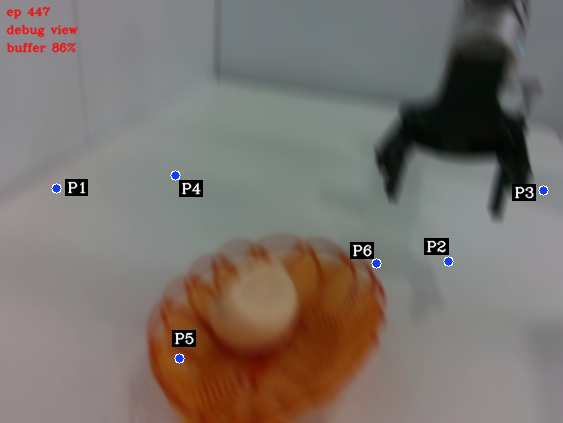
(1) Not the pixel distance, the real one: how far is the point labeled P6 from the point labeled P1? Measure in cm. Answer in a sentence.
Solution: The actual distance between the point labeled P6 and the point labeled P1 is close to 33.2 cm.
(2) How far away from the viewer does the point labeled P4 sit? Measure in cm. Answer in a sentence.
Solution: The depth of the point labeled P4 is 60.4 cm.
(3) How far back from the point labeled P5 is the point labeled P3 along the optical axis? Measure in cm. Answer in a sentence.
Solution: The point labeled P3 is farther from the camera than the point labeled P5 by 31.9 cm.
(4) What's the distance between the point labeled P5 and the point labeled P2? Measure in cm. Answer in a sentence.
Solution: As the crow flies, the point labeled P5 to the point labeled P2 is 27.8 cm.
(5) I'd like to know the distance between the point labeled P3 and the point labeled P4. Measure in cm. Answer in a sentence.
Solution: The Euclidean distance from the point labeled P3 to the point labeled P4 measures 43.9 cm.
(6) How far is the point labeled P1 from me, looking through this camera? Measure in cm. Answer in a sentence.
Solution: The scene depth at the point labeled P1 is 55.7 cm.
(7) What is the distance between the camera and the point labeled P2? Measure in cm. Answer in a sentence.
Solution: The point labeled P2 appears at a camera distance of 49.9 cm.
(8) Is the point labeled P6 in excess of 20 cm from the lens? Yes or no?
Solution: yes
